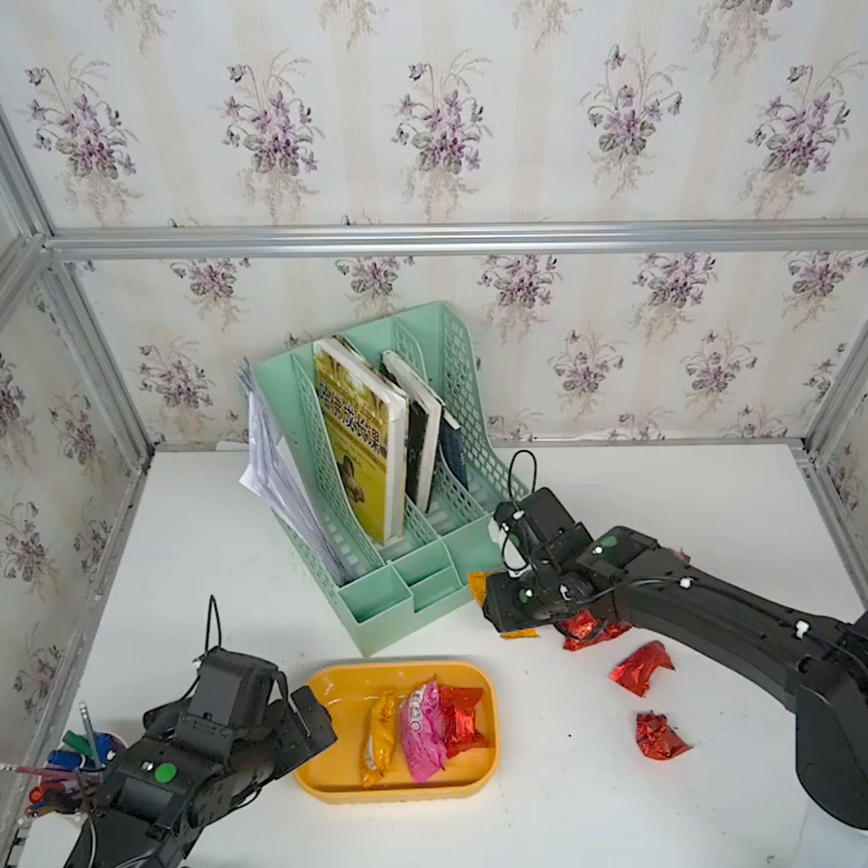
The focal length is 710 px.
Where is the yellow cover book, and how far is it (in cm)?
(367, 416), 94.6 cm
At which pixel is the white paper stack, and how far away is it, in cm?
(267, 471), 79.6 cm
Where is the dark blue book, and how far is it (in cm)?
(454, 454), 105.8 cm
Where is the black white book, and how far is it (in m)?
(423, 407), 0.983 m
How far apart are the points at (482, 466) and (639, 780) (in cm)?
53.0
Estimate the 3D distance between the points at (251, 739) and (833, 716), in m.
0.482
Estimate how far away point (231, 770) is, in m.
0.580
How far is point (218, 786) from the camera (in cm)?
55.1
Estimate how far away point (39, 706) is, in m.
0.971
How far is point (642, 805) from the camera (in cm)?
85.3
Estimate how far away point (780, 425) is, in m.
1.277
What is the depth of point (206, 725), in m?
0.588
